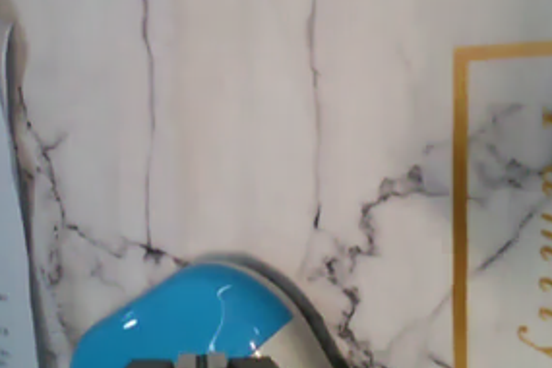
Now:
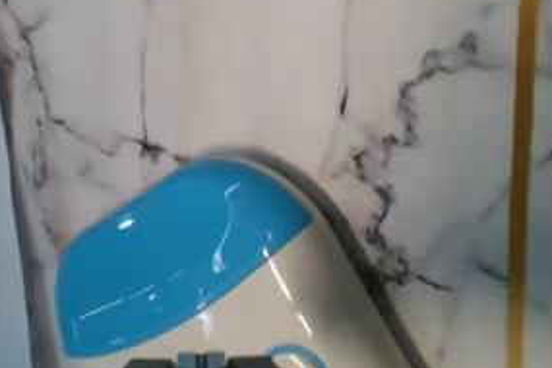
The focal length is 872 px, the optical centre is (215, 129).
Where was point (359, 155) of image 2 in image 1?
[330, 262]
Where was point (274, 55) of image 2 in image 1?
[259, 177]
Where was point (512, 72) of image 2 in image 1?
[449, 200]
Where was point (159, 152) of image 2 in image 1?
[161, 255]
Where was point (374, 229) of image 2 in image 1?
[344, 325]
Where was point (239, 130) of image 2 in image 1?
[230, 239]
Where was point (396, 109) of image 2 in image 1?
[359, 225]
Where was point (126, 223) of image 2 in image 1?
[134, 319]
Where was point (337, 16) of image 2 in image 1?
[311, 148]
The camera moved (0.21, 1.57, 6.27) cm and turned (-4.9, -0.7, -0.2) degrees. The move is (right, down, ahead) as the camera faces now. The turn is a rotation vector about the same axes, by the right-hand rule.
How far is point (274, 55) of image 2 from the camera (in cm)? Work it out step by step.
Same point in image 1: (259, 177)
Lens distortion: small
Corrected for the turn = (259, 177) rotated by (4.9, 0.7, 0.2) degrees = (270, 103)
Shift in y = 103 − 55 = 48 px
Pixels from centre = 103 − 129 = -26 px
Depth = (focal length × move down − pixels from centre × move ahead) / shift = (872 × 1.57 − (-26) × 6.27) / 48 = (1369.04 − (-163.02)) / 48 = 1532.06 / 48 = 31.9 cm
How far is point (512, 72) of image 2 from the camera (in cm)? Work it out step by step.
Same point in image 1: (449, 200)
Lens distortion: small
Corrected for the turn = (449, 200) rotated by (4.9, 0.7, 0.2) degrees = (460, 126)
Shift in y = 126 − 72 = 54 px
Pixels from centre = 126 − 129 = -3 px
Depth = (focal length × move down − pixels from centre × move ahead) / shift = (872 × 1.57 − (-3) × 6.27) / 54 = (1369.04 − (-18.81)) / 54 = 1387.85 / 54 = 25.7 cm
